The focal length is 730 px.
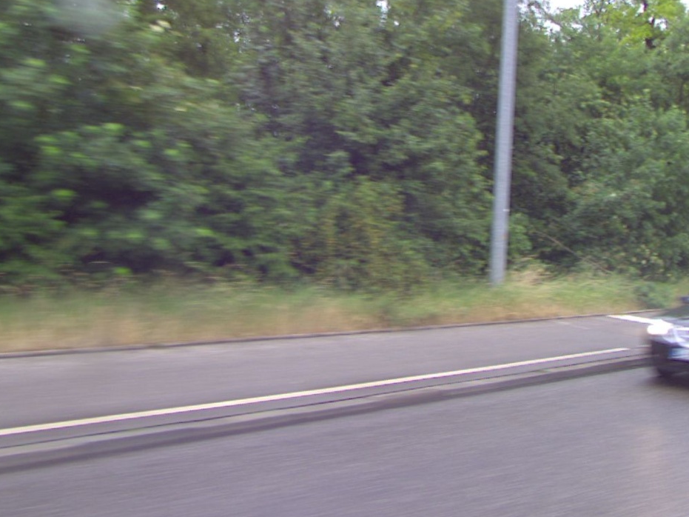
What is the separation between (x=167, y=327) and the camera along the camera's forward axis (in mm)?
9292

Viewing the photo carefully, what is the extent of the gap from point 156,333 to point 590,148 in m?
22.4

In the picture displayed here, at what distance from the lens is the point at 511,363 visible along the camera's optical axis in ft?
30.6

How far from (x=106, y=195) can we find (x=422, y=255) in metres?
7.22

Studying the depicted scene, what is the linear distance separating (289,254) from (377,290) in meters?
1.78

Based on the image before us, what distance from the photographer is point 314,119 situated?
49.0 ft

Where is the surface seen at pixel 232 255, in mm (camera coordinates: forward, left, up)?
(12070, 1881, 48)

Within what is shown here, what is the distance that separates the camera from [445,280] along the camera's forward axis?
15553 mm

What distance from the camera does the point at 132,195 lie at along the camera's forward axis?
11.6 meters

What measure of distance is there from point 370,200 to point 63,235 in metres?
6.00

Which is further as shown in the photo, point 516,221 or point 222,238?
point 516,221

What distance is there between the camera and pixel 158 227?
34.8 ft

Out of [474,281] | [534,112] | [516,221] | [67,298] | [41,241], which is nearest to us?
[67,298]

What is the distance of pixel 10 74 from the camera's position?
878 centimetres

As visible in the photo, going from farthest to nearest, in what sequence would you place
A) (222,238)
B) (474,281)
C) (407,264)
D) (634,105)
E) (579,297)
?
(634,105), (579,297), (474,281), (407,264), (222,238)

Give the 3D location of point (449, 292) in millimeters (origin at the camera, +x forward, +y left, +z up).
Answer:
(14982, -2116, -665)

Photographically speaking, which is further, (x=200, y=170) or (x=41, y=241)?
(x=200, y=170)

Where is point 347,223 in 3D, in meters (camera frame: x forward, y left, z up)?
(13.97, -0.04, 0.65)

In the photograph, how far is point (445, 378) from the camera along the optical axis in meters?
8.06

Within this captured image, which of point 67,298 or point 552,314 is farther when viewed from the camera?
point 552,314

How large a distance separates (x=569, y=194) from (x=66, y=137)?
1750cm

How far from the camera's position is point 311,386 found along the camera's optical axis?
286 inches

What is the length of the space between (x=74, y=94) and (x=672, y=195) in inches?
782
